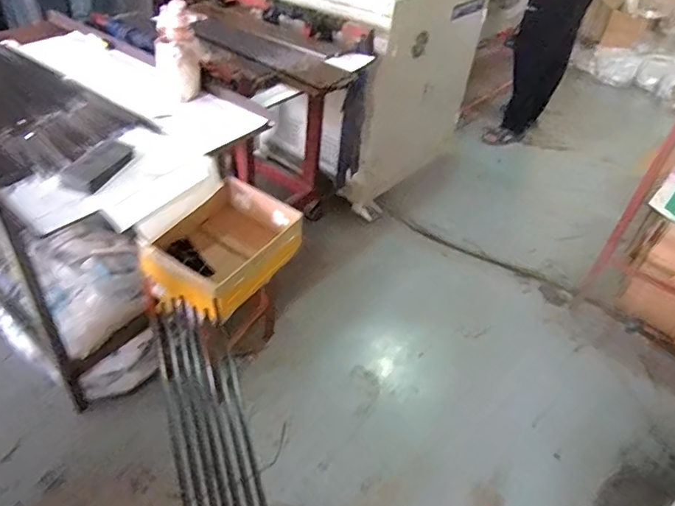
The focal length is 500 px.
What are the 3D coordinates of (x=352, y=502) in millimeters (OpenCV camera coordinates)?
(34, 674, 1429)

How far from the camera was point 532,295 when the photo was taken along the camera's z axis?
2.147 m

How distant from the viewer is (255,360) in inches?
67.70

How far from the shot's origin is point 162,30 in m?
1.152

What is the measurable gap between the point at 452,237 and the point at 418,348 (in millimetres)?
672

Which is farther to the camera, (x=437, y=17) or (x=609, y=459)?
(x=437, y=17)

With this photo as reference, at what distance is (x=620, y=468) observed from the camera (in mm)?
1625

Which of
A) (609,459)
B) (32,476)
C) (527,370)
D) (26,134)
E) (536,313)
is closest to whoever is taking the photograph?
(26,134)

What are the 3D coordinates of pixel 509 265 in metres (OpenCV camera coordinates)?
(0.743, 0.045, 2.274)

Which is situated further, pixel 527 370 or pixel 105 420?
pixel 527 370

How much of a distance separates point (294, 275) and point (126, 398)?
0.850 metres

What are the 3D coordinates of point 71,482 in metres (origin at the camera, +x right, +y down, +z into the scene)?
(-0.748, 0.639, 1.384)

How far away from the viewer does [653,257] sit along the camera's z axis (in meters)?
1.966

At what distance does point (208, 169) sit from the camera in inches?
42.50

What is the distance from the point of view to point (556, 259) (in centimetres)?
231.4

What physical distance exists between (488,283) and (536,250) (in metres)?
0.350

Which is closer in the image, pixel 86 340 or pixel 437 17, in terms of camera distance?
pixel 86 340

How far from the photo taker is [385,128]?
216.0 cm

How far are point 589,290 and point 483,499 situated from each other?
101.1 cm

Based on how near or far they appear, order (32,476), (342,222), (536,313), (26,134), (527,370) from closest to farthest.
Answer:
(26,134), (32,476), (527,370), (536,313), (342,222)

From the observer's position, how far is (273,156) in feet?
8.277

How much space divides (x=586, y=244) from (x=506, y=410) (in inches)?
41.45

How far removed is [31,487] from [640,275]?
7.103 ft
